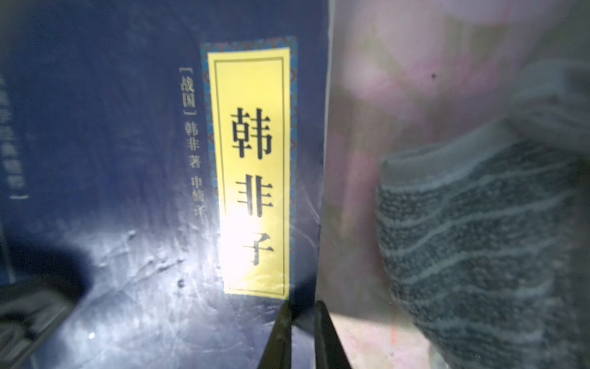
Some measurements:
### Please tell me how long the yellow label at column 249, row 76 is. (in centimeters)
Approx. 9.2 cm

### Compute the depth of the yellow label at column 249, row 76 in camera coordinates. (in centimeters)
Approx. 7.0 cm

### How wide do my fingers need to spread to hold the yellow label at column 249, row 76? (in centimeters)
Approx. 2.8 cm

